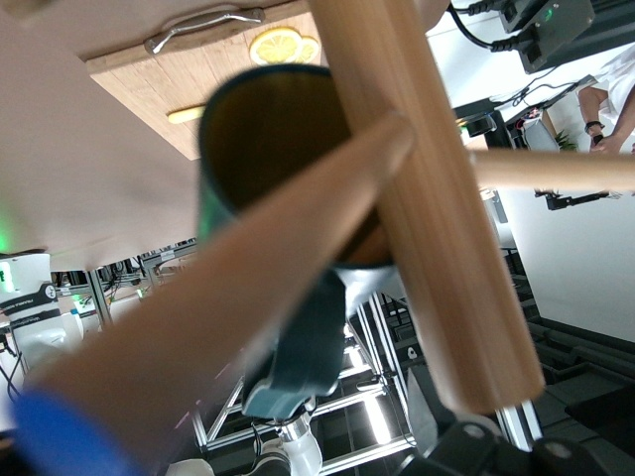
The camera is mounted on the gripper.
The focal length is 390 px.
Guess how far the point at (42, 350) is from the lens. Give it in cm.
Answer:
approximately 100.1 cm
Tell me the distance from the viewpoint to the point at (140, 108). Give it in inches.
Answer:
approximately 17.9 in
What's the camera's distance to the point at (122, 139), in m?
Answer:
approximately 0.548 m
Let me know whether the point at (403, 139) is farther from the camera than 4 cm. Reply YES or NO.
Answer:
YES
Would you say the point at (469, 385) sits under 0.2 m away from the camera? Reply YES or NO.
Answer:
YES
